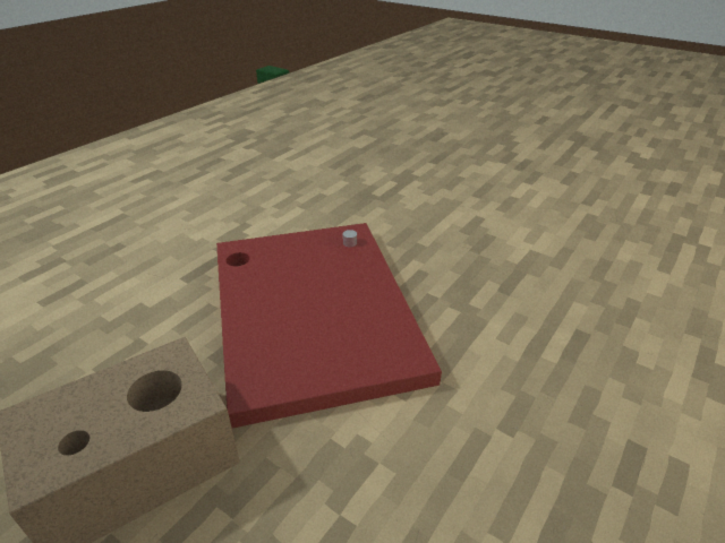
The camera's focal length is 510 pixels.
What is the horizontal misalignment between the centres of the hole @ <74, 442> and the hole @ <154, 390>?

5 cm

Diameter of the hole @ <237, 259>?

2 cm

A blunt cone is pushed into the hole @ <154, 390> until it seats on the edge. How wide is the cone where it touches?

3 cm

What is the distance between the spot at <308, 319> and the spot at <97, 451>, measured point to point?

18 cm

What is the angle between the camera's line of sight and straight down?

53°

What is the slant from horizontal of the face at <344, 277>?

0°

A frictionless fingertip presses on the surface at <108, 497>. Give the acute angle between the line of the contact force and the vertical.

90°

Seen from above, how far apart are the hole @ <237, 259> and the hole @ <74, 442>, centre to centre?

23 cm

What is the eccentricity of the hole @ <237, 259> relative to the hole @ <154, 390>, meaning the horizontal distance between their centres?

19 cm

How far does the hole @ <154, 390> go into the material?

3 cm

